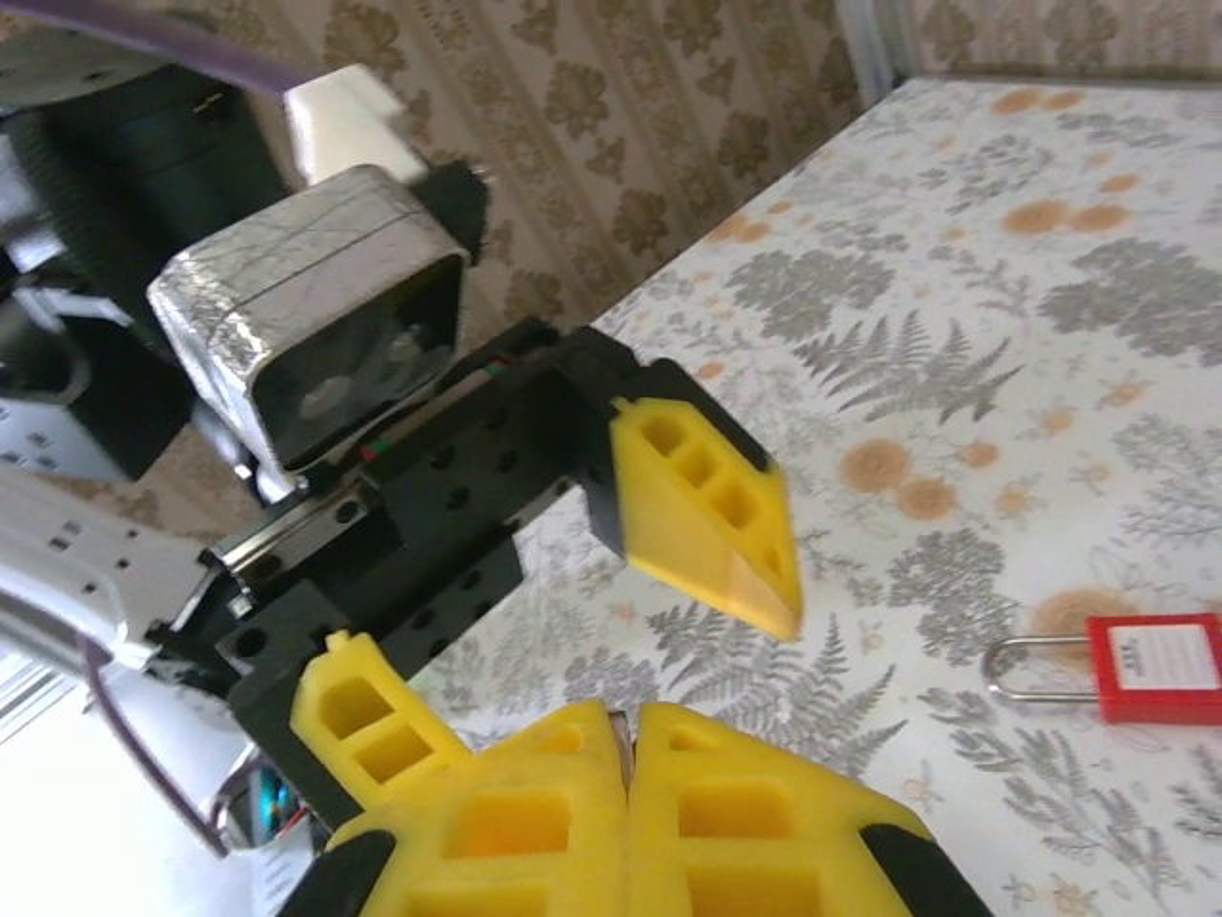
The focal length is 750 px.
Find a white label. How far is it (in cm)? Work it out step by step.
Location: (1159, 658)
Endpoints: (1165, 625), (1165, 688)
Span in pixels = 688 - 625 = 63 px
Real span: about 2.5 cm
Distance from the camera = focal length * real span / span in pixels = 750 * 2.5 / 63 = 29.8 cm
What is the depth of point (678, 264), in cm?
71.8
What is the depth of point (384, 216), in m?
0.117
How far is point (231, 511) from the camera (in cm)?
73.3
